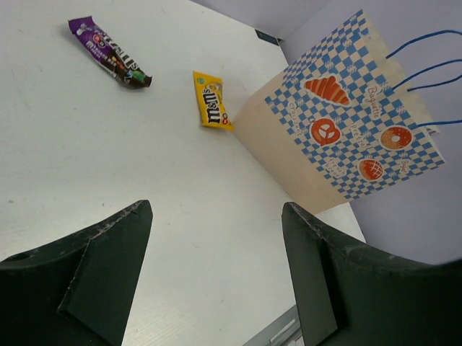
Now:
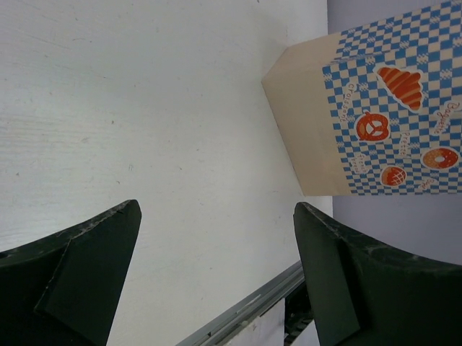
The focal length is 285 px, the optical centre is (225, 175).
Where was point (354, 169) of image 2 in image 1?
[334, 174]
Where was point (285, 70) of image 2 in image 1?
[240, 111]
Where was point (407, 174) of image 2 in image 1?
[381, 162]
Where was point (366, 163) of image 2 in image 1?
[339, 165]
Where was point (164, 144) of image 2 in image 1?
hidden
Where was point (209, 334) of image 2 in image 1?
out of view
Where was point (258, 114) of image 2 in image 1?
[229, 153]
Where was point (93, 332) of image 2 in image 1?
on the gripper
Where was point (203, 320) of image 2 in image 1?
out of view
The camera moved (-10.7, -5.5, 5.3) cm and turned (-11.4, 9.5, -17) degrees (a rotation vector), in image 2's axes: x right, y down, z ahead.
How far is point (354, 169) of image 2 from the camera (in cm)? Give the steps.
In image 1: (334, 174)
Lens distortion: small
Corrected for the turn = (334, 174) rotated by (11.4, -9.5, 17) degrees = (288, 143)
Disparity in x = 288 - 354 = -66 px
Pixels from centre = 288 - 225 = 63 px
Depth = (focal length · move right - pixels from centre · move ahead) / disparity = (285 · (-10.7) - 63 · 5.3) / (-66) = (-3049.5 - 333.9) / (-66) = -3383.4 / (-66) = 51.3 cm
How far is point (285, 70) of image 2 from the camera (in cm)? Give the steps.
In image 1: (240, 111)
Lens distortion: small
Corrected for the turn = (240, 111) rotated by (11.4, -9.5, 17) degrees = (221, 49)
Disparity in x = 221 - 285 = -64 px
Pixels from centre = 221 - 225 = -4 px
Depth = (focal length · move right - pixels from centre · move ahead) / disparity = (285 · (-10.7) - (-4) · 5.3) / (-64) = (-3049.5 - (-21.2)) / (-64) = -3028.3 / (-64) = 47.3 cm
